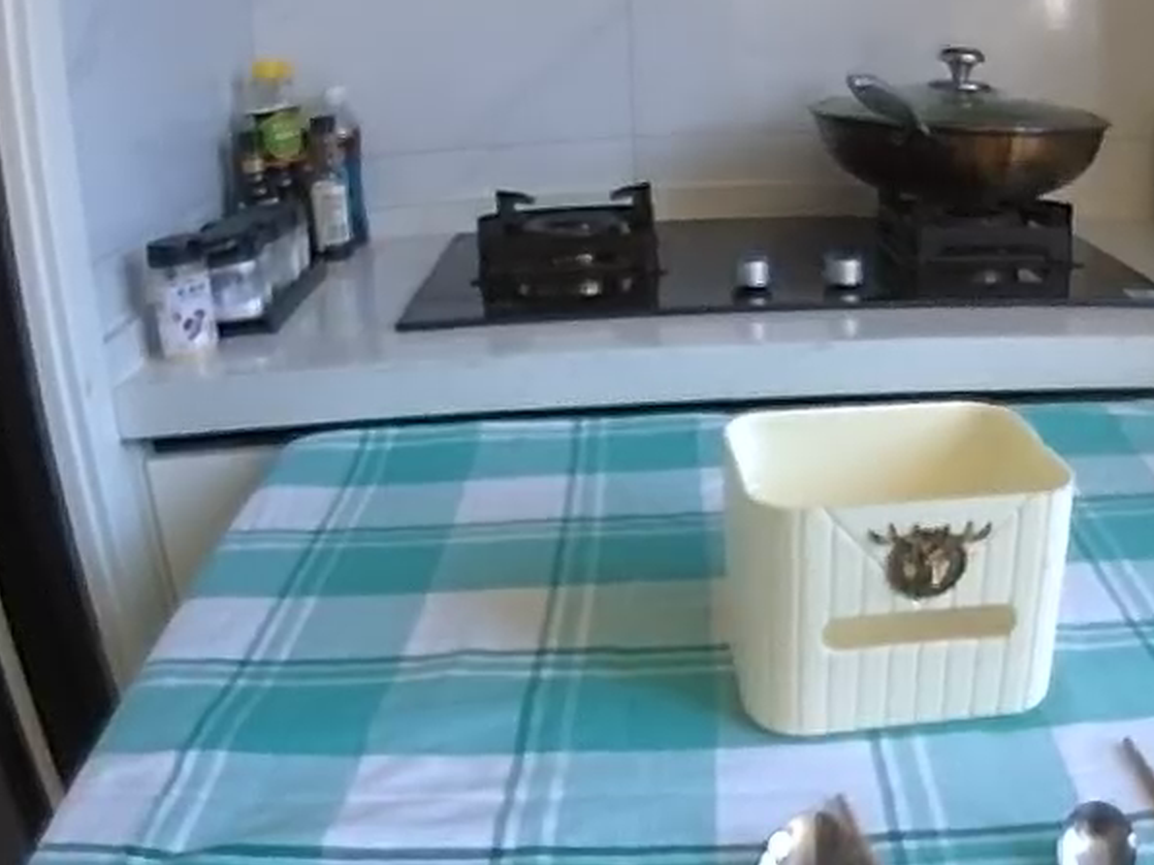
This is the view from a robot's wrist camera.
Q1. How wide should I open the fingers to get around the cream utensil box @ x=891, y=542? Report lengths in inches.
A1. About 6 in across.

